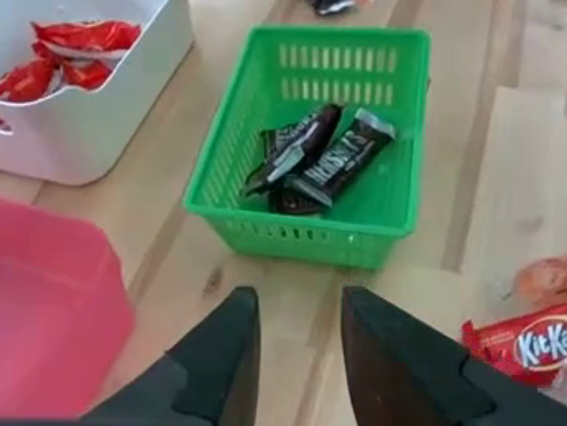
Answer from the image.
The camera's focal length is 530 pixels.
The camera sees point 562,342 at a depth of 25.1 cm.
From the viewpoint of this photo, point 470,122 is 35.5 cm away.
The scene depth at point 308,242 is 27.5 cm.
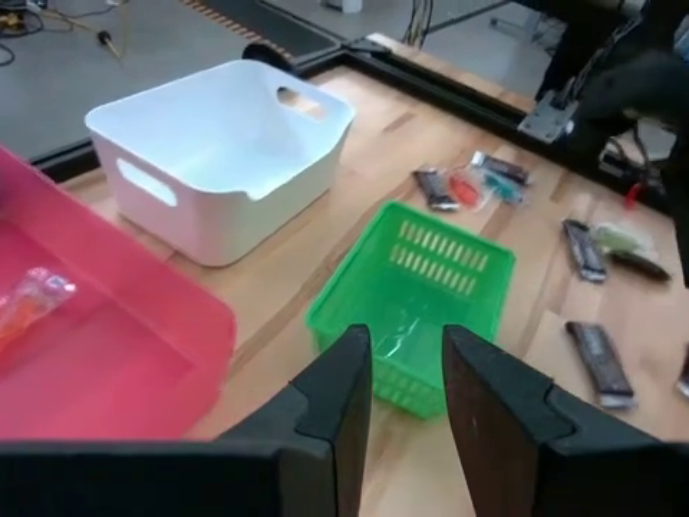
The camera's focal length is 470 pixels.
The camera sees point 194,98 at a depth of 43.0 cm.
From the viewpoint of this photo, point 127,48 is 255.3 cm away.
The scene depth at point 544,247 is 47.0 cm.
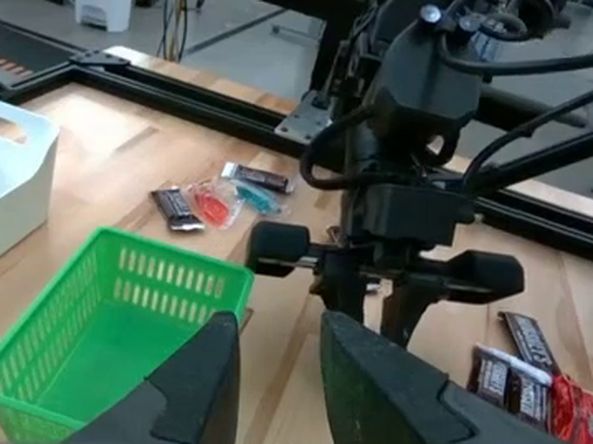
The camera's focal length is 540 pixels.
The camera sees point 580,203 at a depth of 73.6 cm.
From the viewpoint of this photo, point 251,373 is 35.6 cm away.
The scene depth at point 32,43 is 314.4 cm.
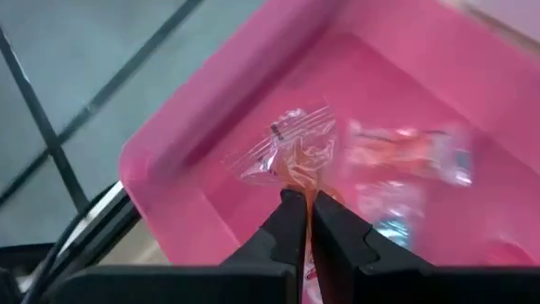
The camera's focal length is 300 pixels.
The camera sees point 276,77 at a depth of 22.6 cm.
From the viewpoint of this photo, point 122,180 is 17.7 cm away.
The scene depth at point 407,206 is 18.3 cm.
